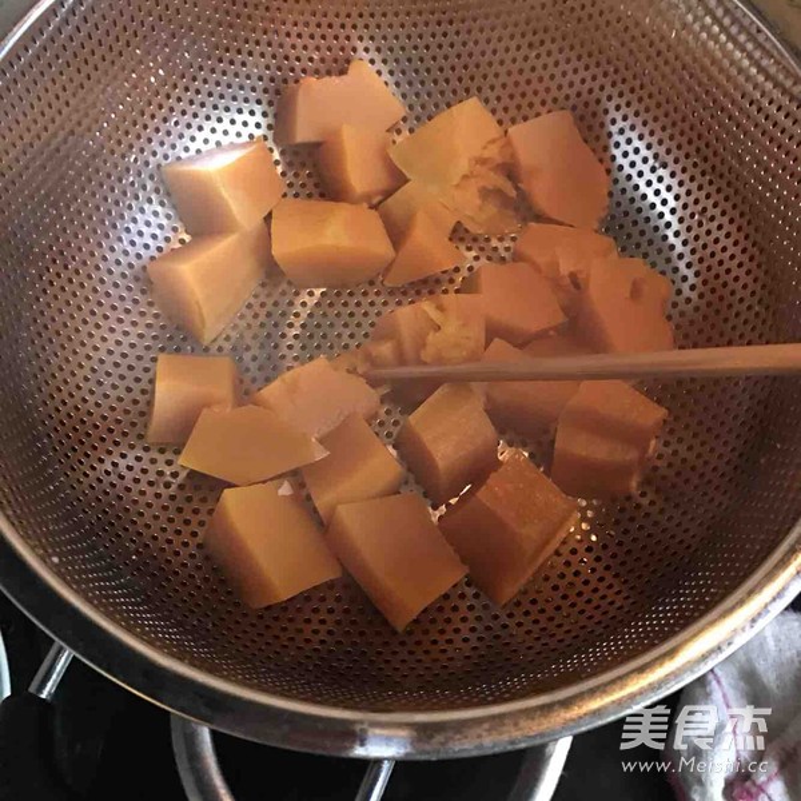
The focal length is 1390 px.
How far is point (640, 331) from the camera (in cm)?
41.8
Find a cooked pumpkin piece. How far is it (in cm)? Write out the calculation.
Position in the image: (509, 526)
Endpoints: (474, 581), (541, 473)
Size in pixels = √((541 − 474)² + (581 − 473)²) = 127 px
Real size ≈ 3.6 cm
Depth = focal length × real size ÷ size in pixels = 1390 × 3.6 ÷ 127 = 39.4 cm
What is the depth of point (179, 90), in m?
0.43
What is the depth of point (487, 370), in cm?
39.1
